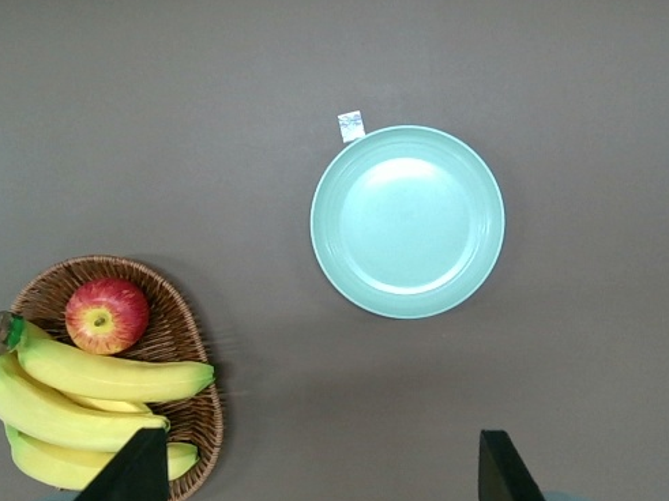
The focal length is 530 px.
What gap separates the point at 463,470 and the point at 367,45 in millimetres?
466

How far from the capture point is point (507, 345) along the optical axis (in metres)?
0.560

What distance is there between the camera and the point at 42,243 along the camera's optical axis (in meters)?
0.574

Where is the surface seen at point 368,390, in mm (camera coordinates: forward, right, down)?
(570, 37, 150)

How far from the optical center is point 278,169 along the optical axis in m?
0.558

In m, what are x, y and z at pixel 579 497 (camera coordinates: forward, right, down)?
(0.565, 0.268, 0.270)

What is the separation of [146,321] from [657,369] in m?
0.541

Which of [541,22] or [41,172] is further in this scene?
[41,172]

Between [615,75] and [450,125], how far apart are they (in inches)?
7.13

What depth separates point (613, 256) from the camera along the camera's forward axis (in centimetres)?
54.9

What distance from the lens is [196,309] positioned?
1.876 ft

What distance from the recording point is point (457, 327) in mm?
562

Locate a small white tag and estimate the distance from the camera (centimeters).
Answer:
(350, 123), 55.1 centimeters

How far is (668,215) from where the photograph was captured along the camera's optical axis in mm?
543

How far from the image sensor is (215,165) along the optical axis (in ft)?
1.836

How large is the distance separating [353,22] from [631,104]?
0.998ft
